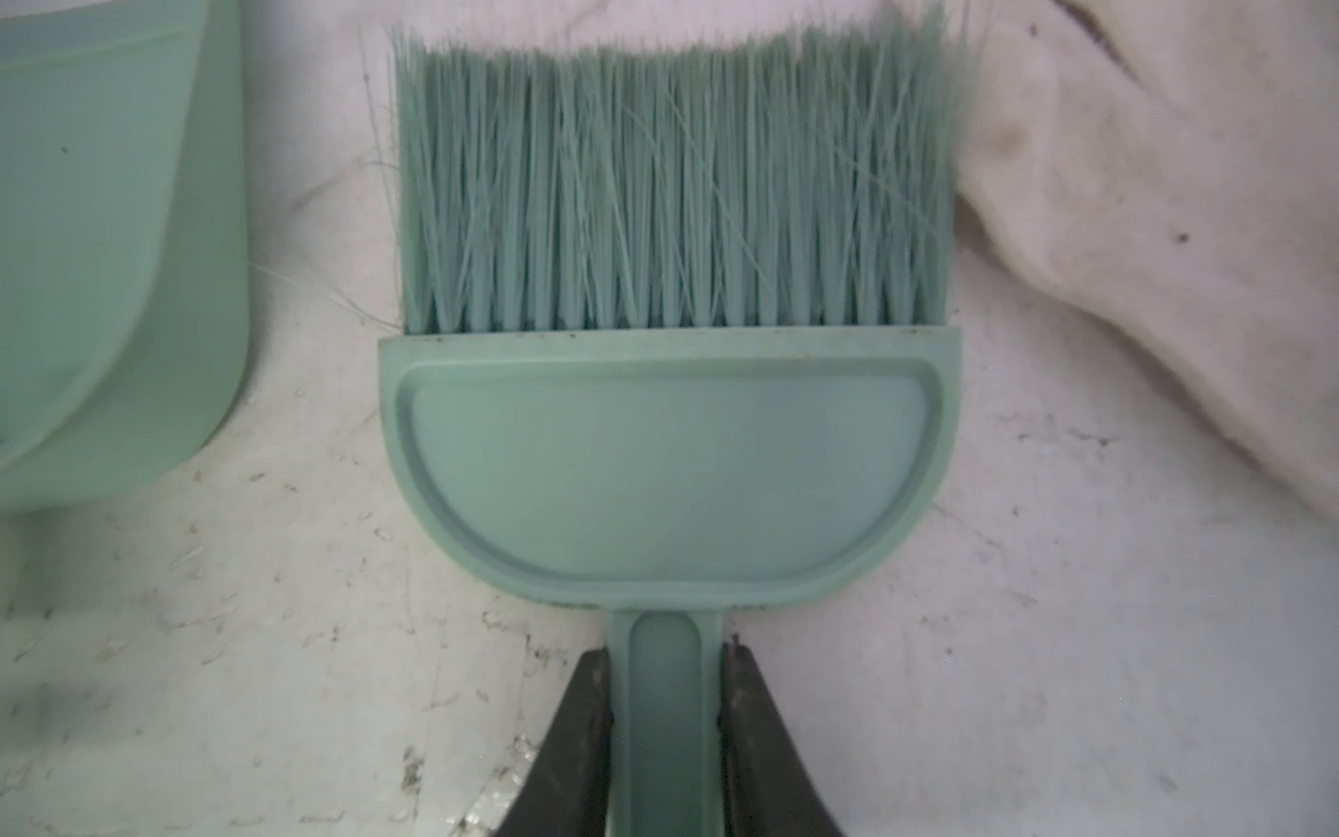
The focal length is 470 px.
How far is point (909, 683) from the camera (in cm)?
9.6
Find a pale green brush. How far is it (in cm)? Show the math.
Location: (671, 370)
Edge pixels: (383, 422), (955, 423)
Apparent size = √((955 − 383)² + (423 − 422)²) = 572 px
True size ≈ 12.0 cm
Distance = focal length × true size / apparent size = 470 × 12.0 / 572 = 9.9 cm
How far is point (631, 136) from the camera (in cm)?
10.8
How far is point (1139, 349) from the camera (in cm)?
10.1
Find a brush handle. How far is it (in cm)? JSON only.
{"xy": [662, 643], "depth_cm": 9.6}
